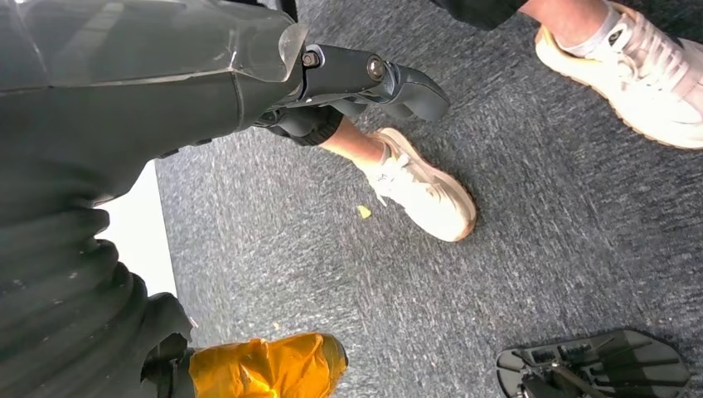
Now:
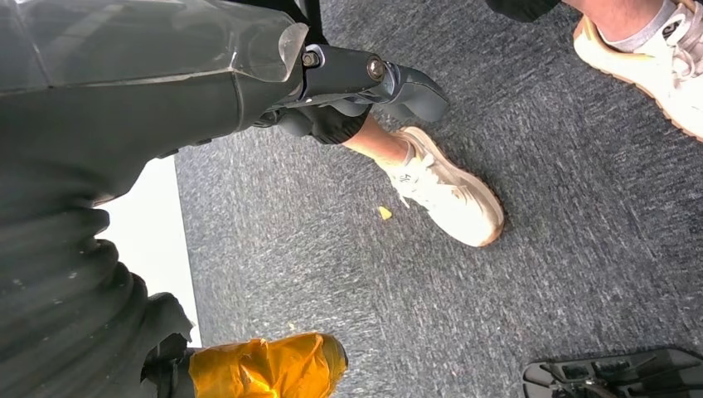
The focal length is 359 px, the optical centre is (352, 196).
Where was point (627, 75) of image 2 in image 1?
[583, 78]
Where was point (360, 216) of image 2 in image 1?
[340, 216]
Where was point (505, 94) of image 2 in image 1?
[475, 95]
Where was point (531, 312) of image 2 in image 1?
[503, 302]
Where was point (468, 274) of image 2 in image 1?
[445, 268]
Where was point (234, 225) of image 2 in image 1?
[217, 227]
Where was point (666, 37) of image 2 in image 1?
[611, 44]
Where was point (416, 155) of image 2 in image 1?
[392, 155]
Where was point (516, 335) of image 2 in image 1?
[490, 324]
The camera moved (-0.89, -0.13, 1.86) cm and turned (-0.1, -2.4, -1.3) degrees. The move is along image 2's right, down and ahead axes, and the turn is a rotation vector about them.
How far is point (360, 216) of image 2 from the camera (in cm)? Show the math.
Same point in image 1: (340, 216)
Lens distortion: small
Without the rotation = (340, 216) rotated by (0.1, 2.4, 1.3) degrees = (355, 215)
Disparity in x = 355 - 360 = -5 px, too small to triangulate
Estimated depth ~ 68.2 cm
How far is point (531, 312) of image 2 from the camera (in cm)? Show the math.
Same point in image 1: (503, 302)
Lens distortion: small
Without the rotation = (503, 302) rotated by (0.1, 2.4, 1.3) degrees = (518, 307)
Disparity in x = 518 - 531 = -13 px
Pixels from centre = 518 - 352 = 166 px
Depth = (focal length * move right - pixels from centre * move ahead) / disparity = (359 * (-0.89) - 166 * 1.86) / (-13) = (-319.51 - 308.76) / (-13) = -628.27 / (-13) = 48.3 cm
